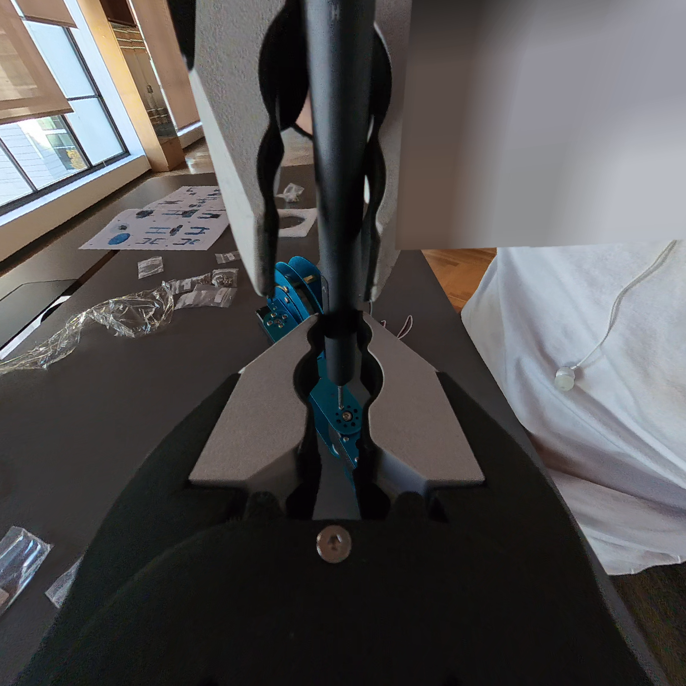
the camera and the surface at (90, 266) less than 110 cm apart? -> yes
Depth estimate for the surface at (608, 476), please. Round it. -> 23 cm, roughly.
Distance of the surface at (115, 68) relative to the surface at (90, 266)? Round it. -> 661 cm or so.
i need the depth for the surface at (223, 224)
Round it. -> Close to 63 cm.
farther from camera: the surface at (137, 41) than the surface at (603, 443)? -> yes
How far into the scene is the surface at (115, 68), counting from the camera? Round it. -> Roughly 456 cm.
